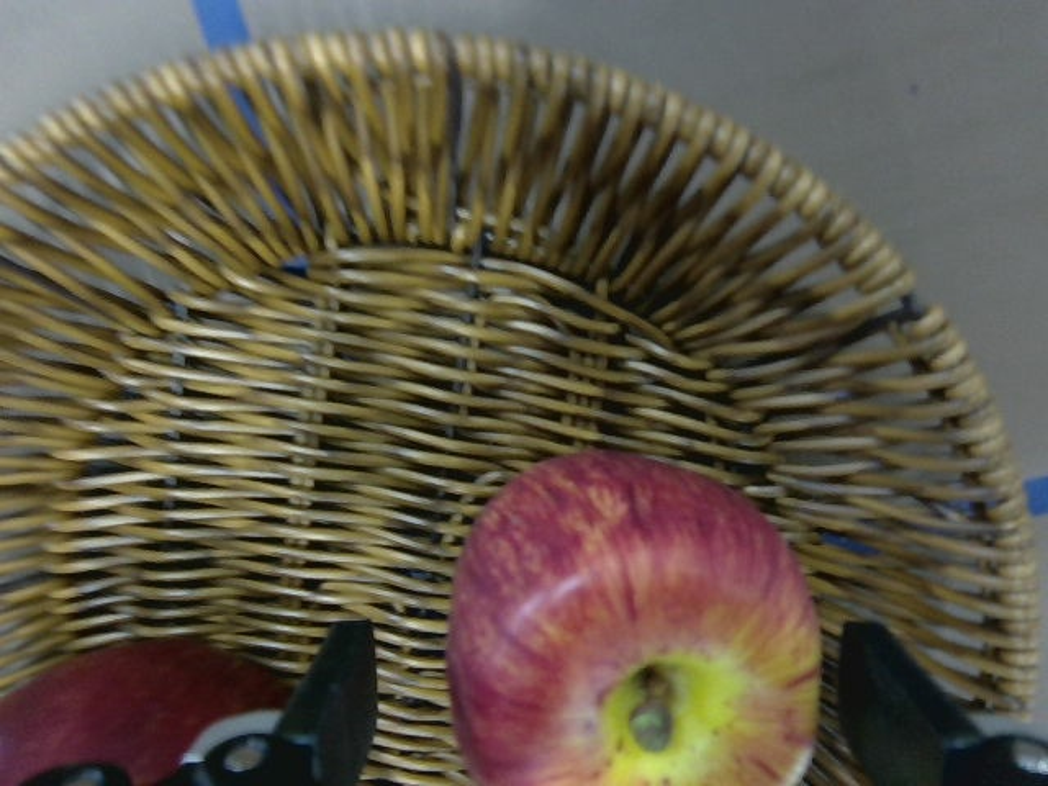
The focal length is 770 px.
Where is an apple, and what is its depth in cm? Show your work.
Position in the image: (634, 623)
Opposite edges: (451, 618), (816, 618)
Size in pixels = 816 - 451 = 365 px
Real size ≈ 6.3 cm
Distance from the camera = focal length · real size / size in pixels = 770 · 6.3 / 365 = 13.3 cm
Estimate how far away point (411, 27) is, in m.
0.163
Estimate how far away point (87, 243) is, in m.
0.152
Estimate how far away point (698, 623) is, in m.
0.123
